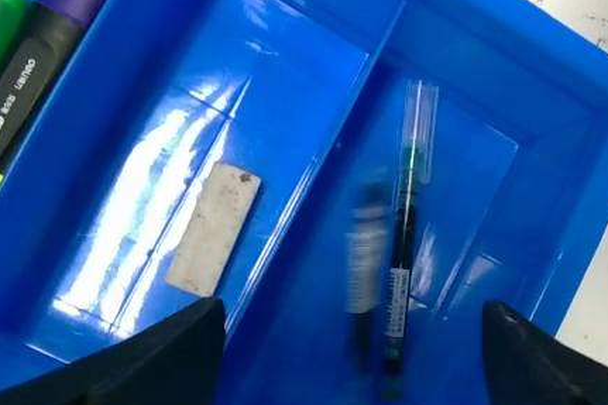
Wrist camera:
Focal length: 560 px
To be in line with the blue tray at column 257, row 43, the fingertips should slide 4.4 cm left.
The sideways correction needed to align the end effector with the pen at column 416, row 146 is 2.5 cm right.
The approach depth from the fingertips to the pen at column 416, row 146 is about 11.1 cm.
